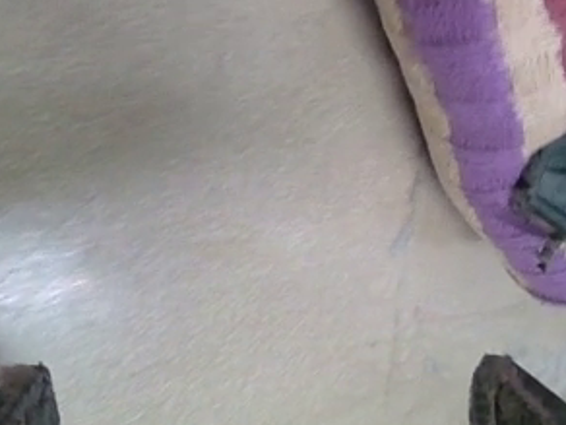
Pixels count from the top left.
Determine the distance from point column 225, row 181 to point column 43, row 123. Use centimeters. roughly 3.4 cm
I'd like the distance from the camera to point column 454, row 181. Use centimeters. It's 14.9 cm away.
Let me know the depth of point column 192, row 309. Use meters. 0.125 m, roughly.
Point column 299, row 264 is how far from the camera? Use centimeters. Maybe 14.1 cm.
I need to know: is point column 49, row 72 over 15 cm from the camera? No.
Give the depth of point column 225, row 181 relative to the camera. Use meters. 0.121 m from the camera.
